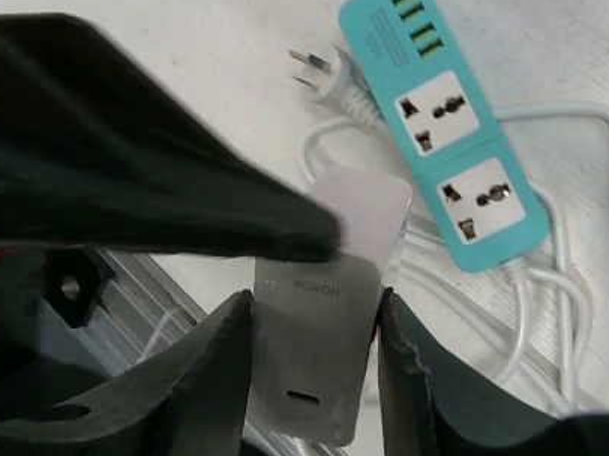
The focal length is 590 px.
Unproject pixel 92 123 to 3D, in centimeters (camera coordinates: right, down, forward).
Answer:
(-4.0, -2.0, 11.4)

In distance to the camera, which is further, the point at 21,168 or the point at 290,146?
the point at 290,146

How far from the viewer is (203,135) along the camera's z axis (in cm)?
13.0

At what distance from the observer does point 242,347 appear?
0.131 metres

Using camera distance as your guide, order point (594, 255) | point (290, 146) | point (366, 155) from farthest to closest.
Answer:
point (290, 146)
point (366, 155)
point (594, 255)

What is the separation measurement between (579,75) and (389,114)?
10.0 centimetres

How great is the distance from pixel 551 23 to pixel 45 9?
15.21 inches

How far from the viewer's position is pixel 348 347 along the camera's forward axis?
0.442ft

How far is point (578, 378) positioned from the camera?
314 mm

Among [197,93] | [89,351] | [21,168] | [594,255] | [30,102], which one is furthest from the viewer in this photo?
[89,351]

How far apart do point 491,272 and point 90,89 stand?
0.257m

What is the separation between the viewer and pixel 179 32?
0.418m

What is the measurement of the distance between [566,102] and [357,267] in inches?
8.75

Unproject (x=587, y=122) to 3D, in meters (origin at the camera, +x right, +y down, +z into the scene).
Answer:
(0.146, -0.055, 0.295)

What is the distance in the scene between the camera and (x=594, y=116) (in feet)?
0.954

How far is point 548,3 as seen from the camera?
297 mm

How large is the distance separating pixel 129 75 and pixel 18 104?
25 millimetres

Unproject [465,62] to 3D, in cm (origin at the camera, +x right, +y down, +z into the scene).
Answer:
(8.1, -8.3, 29.0)

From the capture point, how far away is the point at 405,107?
299mm

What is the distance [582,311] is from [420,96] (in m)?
0.143

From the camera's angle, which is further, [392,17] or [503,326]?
[503,326]

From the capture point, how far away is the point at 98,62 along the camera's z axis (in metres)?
0.133
